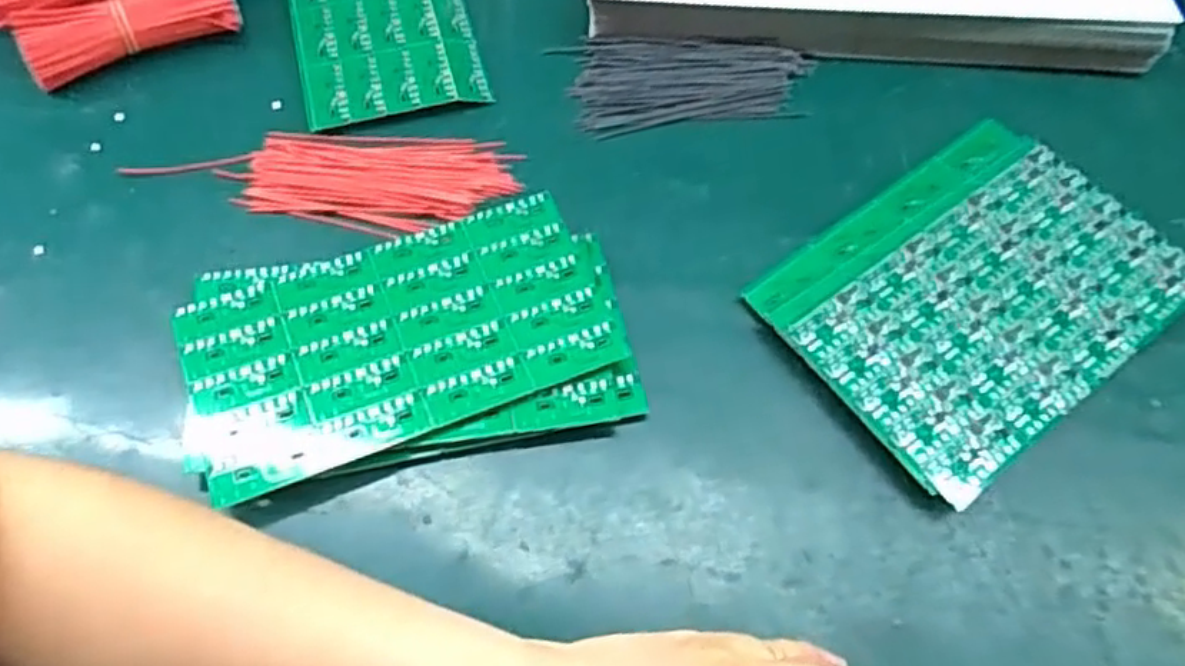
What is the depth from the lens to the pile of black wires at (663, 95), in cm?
51.6
